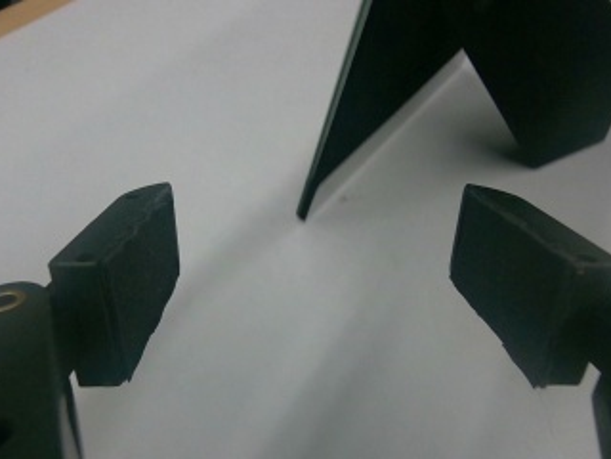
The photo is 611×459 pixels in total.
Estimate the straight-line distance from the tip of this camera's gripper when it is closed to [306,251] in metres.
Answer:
0.078

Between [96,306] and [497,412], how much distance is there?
0.440ft

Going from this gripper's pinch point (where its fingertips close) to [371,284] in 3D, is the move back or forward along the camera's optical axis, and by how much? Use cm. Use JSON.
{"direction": "forward", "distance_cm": 6.6}

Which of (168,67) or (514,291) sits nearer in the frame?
(514,291)

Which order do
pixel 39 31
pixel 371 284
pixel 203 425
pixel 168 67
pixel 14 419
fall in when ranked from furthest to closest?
pixel 39 31, pixel 168 67, pixel 371 284, pixel 203 425, pixel 14 419

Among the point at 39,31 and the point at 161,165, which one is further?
the point at 39,31

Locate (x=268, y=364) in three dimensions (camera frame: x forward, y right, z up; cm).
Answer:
(15.4, -1.4, -5.0)

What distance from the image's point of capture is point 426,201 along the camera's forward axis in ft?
0.660

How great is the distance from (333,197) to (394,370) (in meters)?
0.086

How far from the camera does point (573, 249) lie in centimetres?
7.8

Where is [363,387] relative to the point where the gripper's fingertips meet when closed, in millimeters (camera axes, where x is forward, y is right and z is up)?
(41, 20, -61)

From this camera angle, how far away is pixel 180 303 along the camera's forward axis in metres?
0.170

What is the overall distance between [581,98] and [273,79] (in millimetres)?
167

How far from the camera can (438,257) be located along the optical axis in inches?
7.16

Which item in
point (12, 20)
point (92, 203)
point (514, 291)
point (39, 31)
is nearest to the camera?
point (514, 291)

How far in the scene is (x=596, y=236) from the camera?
187 mm

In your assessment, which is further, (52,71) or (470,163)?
(52,71)

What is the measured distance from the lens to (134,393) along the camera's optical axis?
148mm

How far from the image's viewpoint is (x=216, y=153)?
224mm

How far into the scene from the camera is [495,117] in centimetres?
23.7

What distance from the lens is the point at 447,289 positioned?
0.172 m

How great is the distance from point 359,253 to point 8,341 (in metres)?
0.141

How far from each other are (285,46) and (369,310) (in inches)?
8.03

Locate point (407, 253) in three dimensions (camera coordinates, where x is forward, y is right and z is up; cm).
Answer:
(18.3, 4.4, -1.0)

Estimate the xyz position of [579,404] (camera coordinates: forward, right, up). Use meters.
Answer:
(0.145, 0.094, -0.060)

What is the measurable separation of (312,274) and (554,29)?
135 millimetres

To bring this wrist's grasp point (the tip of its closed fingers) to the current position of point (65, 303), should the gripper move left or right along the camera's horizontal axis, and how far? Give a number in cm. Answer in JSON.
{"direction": "left", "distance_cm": 4.3}
